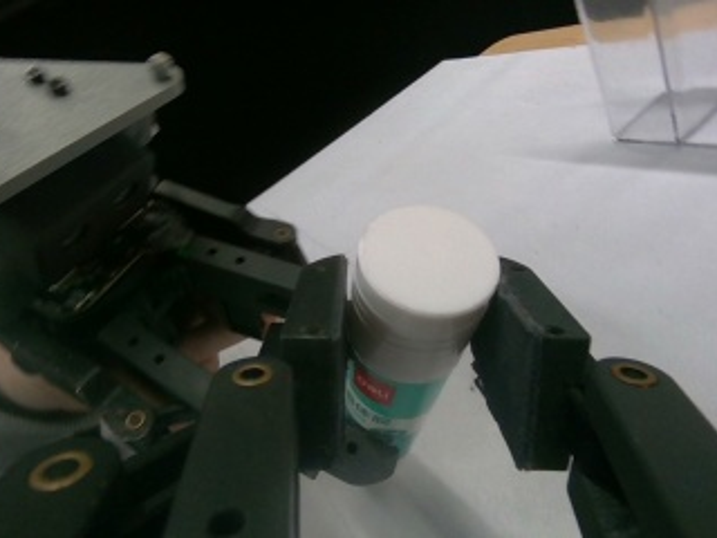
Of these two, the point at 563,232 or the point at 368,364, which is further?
the point at 563,232

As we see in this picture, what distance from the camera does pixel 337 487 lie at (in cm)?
20.5

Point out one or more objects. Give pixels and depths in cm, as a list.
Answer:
- white cap (422,263): 8.7 cm

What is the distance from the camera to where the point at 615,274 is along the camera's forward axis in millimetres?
215

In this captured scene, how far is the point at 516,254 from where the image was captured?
10.25 inches

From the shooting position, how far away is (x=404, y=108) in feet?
1.762

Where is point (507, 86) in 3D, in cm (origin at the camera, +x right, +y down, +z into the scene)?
(13.8, -16.9, 44.6)

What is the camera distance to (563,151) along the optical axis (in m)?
0.313

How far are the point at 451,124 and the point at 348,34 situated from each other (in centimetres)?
68.1

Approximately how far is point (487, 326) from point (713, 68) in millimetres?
215

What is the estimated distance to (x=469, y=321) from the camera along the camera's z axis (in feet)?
0.277

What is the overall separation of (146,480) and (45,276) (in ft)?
0.354

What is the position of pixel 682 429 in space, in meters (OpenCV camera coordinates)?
(0.039, 0.019, 0.058)

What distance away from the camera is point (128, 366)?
0.464 ft

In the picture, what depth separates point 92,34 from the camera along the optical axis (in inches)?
32.38

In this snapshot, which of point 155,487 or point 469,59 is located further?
point 469,59

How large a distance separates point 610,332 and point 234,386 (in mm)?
175

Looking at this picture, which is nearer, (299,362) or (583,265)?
(299,362)
